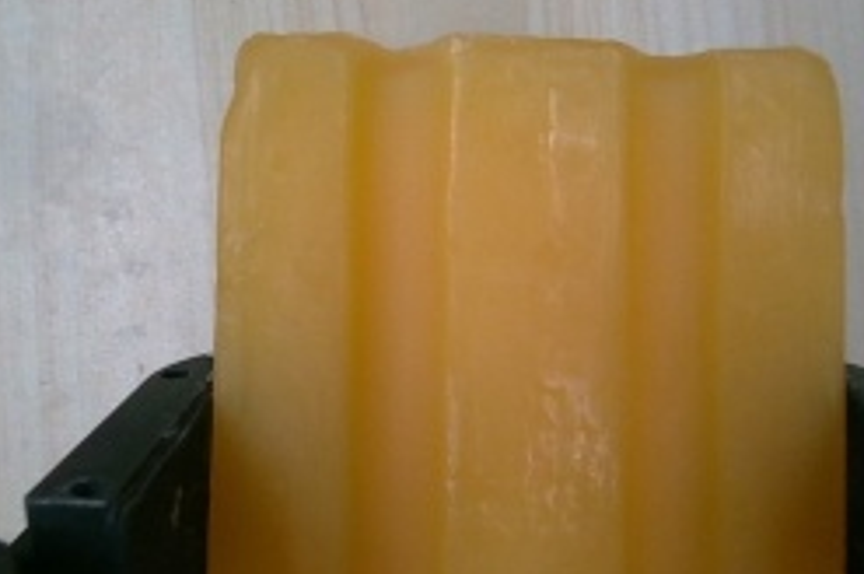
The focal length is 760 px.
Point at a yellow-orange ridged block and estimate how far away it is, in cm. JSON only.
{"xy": [526, 544], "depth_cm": 7.3}
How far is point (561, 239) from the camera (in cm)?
7.1
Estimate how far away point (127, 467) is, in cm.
6.8
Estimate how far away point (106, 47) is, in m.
0.175
